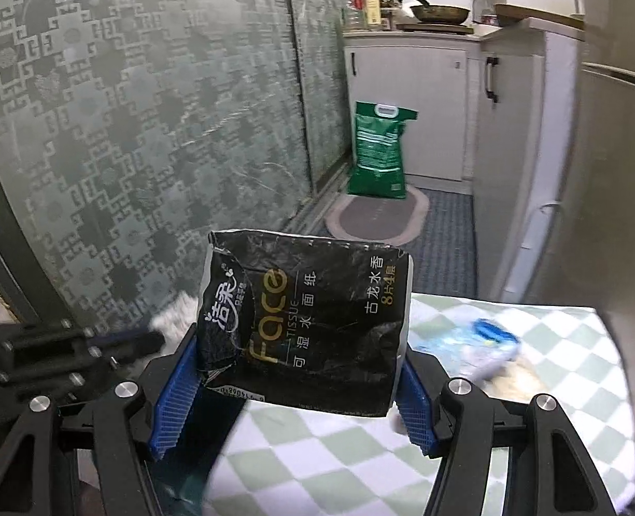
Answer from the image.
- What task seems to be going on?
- Picking up or moving a tissue pack
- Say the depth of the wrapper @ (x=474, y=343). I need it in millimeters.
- 210 mm.
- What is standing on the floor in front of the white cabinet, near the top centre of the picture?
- It is a green bag with a white handle opening at the top.
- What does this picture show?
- A gripper holds a small black pack above a checkered tabletop, with a narrow kitchen in the background.
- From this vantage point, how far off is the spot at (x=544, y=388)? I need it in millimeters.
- About 187 mm from the camera.
